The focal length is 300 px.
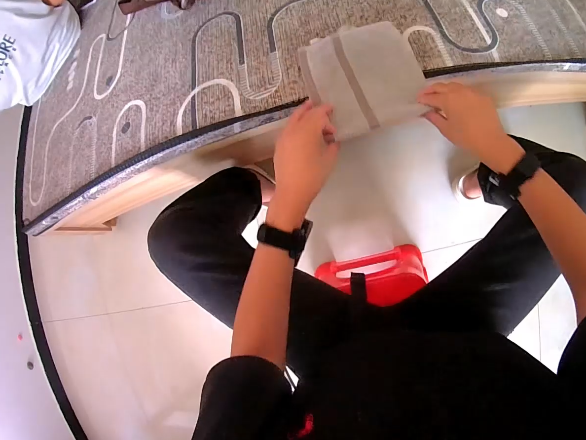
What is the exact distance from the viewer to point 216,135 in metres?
0.499

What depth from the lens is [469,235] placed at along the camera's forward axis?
2.451ft

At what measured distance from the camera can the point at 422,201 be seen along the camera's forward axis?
30.96 inches

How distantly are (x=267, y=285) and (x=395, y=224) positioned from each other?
55.8 cm

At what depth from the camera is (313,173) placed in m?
0.359

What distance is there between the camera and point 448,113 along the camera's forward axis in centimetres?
31.5

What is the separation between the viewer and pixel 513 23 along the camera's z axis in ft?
1.180

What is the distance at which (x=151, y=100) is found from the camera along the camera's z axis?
536mm

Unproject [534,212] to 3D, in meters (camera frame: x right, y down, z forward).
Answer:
(0.268, -0.013, 0.262)

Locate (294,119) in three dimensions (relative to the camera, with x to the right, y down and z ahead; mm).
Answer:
(-1, -133, 389)

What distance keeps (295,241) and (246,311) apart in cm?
10.4

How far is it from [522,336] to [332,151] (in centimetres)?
76.9

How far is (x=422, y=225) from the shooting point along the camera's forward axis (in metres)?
0.790

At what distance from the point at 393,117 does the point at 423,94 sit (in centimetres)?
5.9

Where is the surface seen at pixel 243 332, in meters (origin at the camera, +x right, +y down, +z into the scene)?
(-0.063, 0.132, 0.343)

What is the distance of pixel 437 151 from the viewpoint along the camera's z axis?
0.758 m
